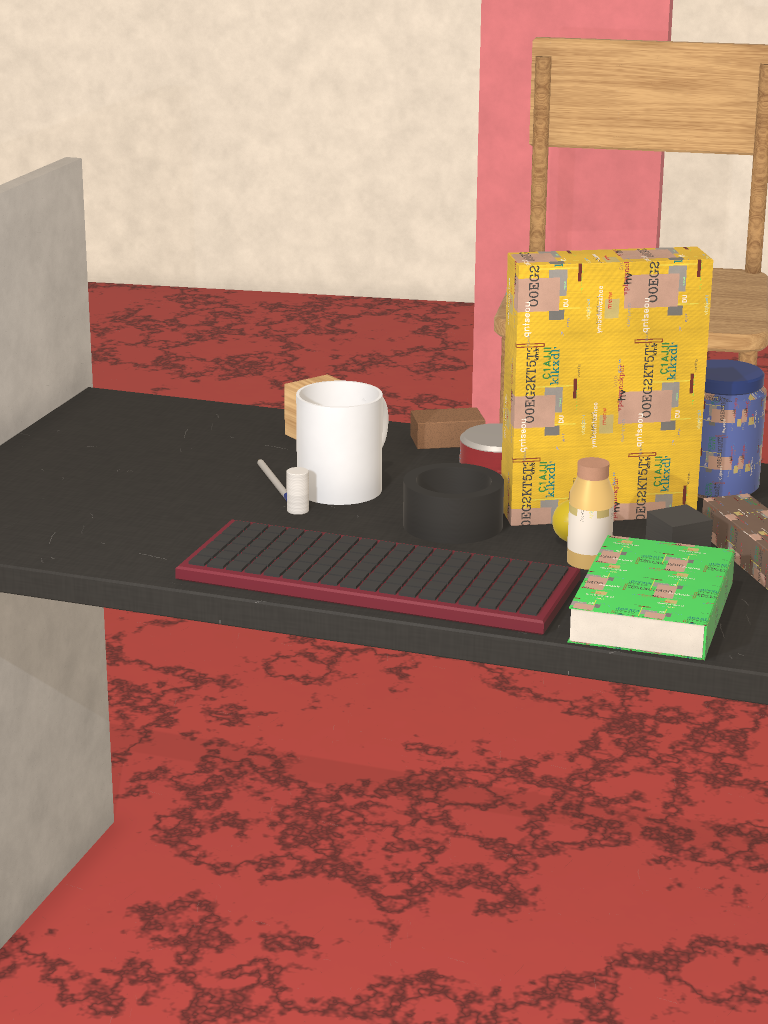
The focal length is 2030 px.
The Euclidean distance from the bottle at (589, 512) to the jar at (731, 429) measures 0.8 feet.
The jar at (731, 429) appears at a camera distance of 6.8 feet.
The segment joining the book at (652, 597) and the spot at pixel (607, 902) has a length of 2.7 feet.
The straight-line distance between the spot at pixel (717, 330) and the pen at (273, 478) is 4.2 feet.
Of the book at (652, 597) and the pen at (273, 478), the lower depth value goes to the book.
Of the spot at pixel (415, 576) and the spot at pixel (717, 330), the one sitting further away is the spot at pixel (717, 330).
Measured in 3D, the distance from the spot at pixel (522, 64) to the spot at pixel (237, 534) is 6.9 feet.
